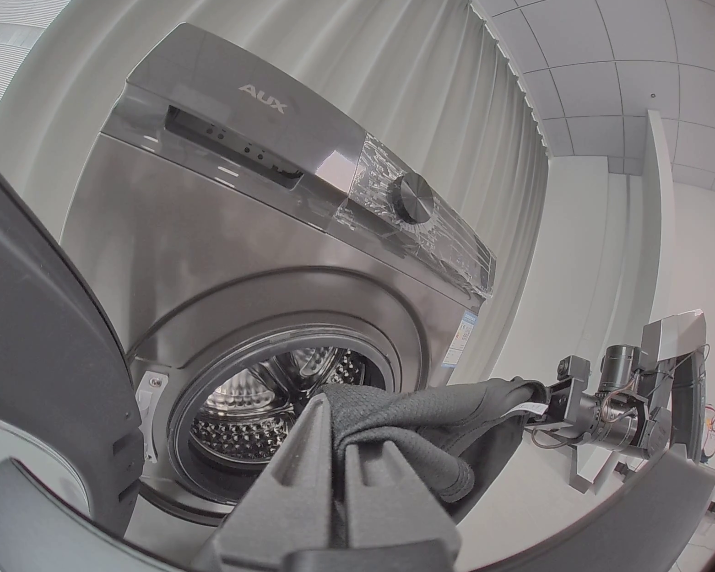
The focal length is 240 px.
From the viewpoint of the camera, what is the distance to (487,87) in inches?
44.83

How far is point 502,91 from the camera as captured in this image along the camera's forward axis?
1.265 metres

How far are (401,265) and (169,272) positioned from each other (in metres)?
0.238

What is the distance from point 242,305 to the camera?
0.201 metres

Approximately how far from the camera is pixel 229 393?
19.67 inches

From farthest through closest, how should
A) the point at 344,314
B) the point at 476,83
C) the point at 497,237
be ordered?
1. the point at 497,237
2. the point at 476,83
3. the point at 344,314

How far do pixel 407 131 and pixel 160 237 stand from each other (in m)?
1.000

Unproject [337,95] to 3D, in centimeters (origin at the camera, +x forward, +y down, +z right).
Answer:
(65.5, -63.9, -5.4)

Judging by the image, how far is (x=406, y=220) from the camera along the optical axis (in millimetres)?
256

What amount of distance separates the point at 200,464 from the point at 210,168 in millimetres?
372

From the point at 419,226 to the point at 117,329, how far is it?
1.057 ft

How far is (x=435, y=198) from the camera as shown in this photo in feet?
0.972

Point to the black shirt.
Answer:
(416, 425)

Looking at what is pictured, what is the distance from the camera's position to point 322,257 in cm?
22.2

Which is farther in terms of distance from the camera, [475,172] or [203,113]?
[475,172]

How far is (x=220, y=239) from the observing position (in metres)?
0.167

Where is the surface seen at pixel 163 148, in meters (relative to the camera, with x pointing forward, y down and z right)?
(0.123, -0.101, -0.141)

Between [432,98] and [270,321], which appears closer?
[270,321]
